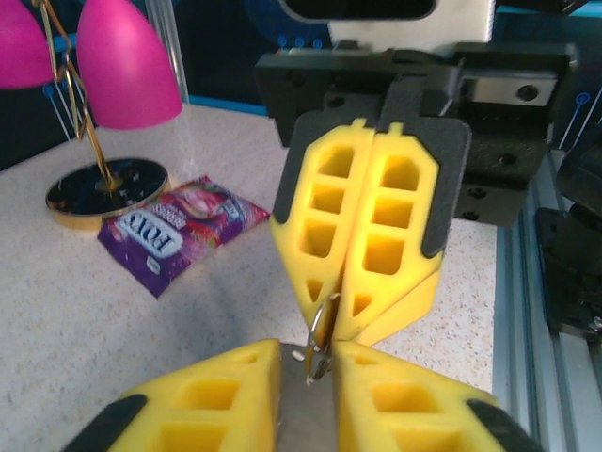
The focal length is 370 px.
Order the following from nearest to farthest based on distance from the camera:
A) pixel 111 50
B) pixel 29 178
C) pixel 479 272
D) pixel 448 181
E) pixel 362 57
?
pixel 448 181, pixel 362 57, pixel 111 50, pixel 479 272, pixel 29 178

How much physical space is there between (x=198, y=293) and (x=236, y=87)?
57.7 cm

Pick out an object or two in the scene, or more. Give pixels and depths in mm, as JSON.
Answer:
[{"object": "purple packet", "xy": [180, 234], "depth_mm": 394}]

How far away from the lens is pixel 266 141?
25.18 inches

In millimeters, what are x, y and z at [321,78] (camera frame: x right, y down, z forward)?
(7, -50, 124)

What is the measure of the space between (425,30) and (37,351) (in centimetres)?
37.5

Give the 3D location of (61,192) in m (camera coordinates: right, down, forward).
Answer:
(-0.314, -0.043, 0.476)

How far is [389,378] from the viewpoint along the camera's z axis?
0.234 feet

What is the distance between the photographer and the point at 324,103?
0.120m

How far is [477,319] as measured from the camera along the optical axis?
0.338 metres

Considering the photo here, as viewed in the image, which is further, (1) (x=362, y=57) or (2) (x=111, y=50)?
(2) (x=111, y=50)

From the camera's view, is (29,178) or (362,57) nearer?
(362,57)

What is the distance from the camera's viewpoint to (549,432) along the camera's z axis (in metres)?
0.261

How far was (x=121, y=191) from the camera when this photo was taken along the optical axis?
478mm

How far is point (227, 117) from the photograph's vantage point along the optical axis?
0.731m

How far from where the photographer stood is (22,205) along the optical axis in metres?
0.489

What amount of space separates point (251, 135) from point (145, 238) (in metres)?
0.333

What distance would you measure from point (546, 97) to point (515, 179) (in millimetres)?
31
